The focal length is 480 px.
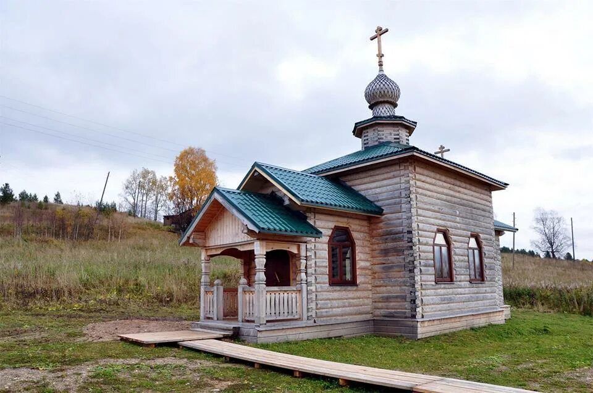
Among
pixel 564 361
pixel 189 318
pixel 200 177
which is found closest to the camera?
pixel 564 361

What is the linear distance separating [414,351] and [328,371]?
400 cm

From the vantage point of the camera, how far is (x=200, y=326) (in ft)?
37.2

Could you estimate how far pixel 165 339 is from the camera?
962 centimetres

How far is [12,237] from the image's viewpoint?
26.9 metres

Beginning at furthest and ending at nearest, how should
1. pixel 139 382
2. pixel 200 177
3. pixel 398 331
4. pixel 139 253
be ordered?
pixel 200 177 → pixel 139 253 → pixel 398 331 → pixel 139 382

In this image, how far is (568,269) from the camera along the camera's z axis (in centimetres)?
4322

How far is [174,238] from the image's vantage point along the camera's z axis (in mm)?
34938

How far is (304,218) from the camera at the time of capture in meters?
11.3

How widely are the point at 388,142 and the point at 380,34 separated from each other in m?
3.64

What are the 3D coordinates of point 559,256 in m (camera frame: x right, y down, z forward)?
(36.82, 8.46, 66.88)

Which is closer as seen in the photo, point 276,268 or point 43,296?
point 276,268

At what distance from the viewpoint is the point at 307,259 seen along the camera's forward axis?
36.3 feet

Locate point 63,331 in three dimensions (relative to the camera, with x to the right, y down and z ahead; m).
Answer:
(-5.37, 3.12, 11.02)

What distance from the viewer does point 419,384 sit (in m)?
5.89

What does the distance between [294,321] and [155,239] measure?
906 inches

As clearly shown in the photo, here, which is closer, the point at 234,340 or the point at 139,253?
the point at 234,340

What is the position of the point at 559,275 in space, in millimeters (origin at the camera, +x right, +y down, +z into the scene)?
(19415, 5841, 35344)

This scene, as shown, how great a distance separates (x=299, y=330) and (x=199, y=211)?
3.64 metres

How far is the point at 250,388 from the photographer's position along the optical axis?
6379 millimetres

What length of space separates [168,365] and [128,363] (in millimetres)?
660

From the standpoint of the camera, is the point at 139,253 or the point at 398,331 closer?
the point at 398,331

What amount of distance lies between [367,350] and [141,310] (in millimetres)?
8405
